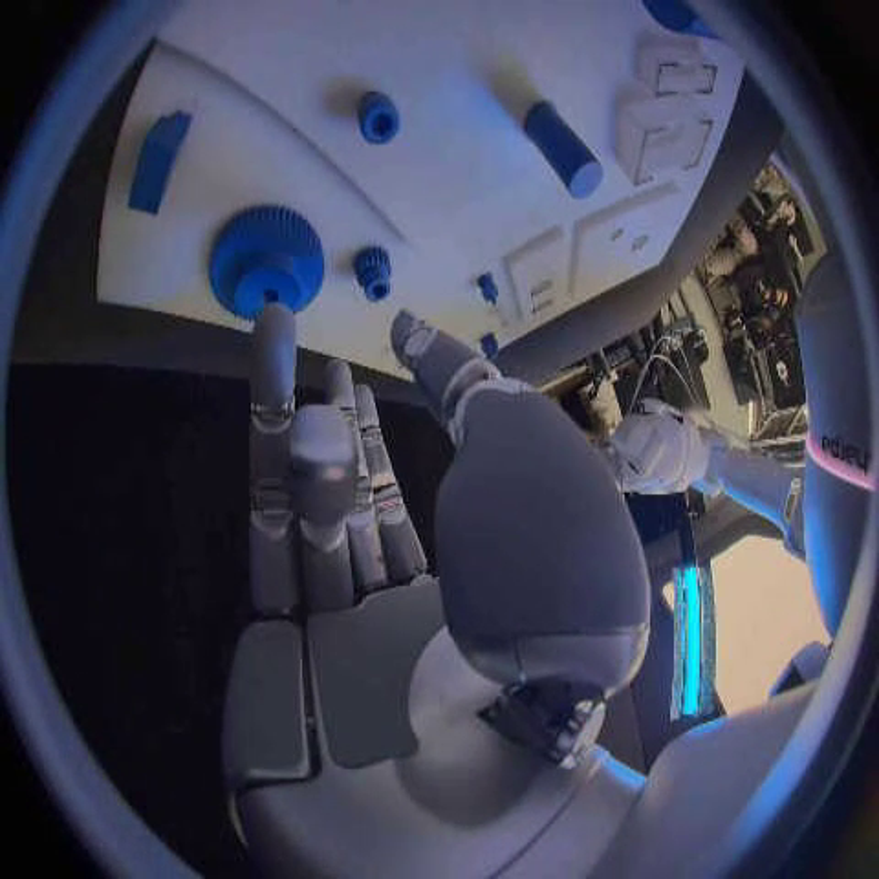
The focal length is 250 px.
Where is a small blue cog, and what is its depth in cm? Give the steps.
Position in the image: (374, 271)
Endpoints: (371, 248), (371, 299)
Size in pixels = 299 − 248 = 51 px
Physical size ≈ 2.6 cm
Depth = focal length × physical size ÷ size in pixels = 250 × 2.6 ÷ 51 = 12.7 cm
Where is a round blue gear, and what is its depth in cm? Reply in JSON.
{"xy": [270, 260], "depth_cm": 9.0}
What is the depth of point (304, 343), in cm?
17.8
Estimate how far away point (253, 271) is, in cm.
8.7
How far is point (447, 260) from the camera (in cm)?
16.0
